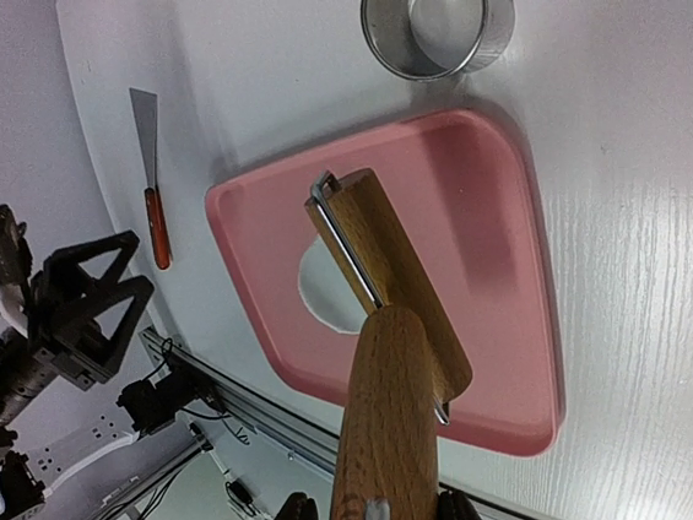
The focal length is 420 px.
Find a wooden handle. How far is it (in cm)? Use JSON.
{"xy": [388, 432], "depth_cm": 9.8}
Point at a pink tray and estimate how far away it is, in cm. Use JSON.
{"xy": [450, 172], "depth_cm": 21.2}
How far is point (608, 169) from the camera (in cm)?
16.1
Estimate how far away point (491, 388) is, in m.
0.27
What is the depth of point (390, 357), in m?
0.12
